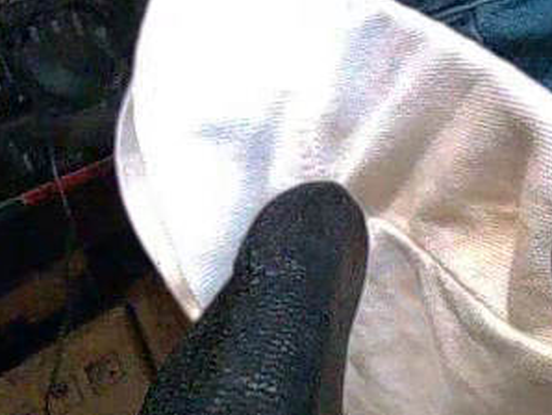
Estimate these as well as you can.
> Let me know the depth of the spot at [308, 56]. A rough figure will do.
About 14 centimetres
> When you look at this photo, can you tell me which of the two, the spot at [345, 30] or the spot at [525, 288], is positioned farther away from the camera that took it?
The spot at [345, 30]
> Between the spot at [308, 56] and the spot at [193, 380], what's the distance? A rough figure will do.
About 9 centimetres
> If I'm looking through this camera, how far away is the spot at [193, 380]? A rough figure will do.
About 7 centimetres
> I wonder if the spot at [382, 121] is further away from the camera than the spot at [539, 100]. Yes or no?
Yes
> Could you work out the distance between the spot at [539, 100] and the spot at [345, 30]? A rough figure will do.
About 4 centimetres
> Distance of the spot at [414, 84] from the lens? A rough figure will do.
About 12 centimetres
